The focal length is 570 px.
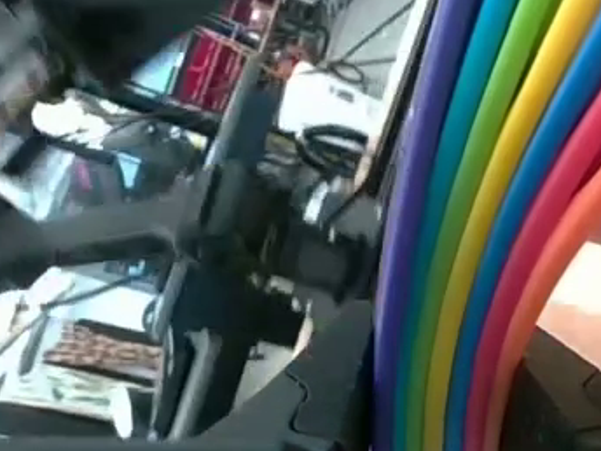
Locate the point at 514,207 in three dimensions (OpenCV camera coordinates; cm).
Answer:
(2.6, -0.2, 6.7)

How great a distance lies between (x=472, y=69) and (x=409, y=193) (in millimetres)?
17

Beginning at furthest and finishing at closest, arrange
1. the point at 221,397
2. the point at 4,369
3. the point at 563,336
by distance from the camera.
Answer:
1. the point at 4,369
2. the point at 221,397
3. the point at 563,336

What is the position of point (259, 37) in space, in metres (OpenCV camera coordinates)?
(-0.367, -1.766, 5.397)

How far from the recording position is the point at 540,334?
0.272ft

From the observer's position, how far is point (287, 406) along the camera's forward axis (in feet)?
0.217

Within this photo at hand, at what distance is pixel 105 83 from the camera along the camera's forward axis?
0.912ft

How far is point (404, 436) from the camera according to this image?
0.259ft

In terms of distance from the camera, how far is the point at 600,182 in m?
0.062

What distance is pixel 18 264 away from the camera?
0.539 meters

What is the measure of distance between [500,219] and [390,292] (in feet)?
0.059

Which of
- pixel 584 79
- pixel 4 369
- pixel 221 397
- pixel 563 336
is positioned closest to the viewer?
pixel 584 79

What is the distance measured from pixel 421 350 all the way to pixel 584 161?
3.2 centimetres

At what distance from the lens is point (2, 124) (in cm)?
27.4

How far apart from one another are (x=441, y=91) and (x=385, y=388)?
0.041m

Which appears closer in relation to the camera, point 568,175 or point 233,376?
point 568,175

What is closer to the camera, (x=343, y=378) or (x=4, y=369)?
(x=343, y=378)

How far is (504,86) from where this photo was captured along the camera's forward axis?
0.063m

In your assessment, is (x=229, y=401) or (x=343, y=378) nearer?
(x=343, y=378)

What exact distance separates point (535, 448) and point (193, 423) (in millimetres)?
835

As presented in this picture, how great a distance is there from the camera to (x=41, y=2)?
271mm

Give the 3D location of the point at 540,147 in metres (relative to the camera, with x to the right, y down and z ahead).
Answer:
(0.028, -0.009, 0.063)

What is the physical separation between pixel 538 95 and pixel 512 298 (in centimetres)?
2.6
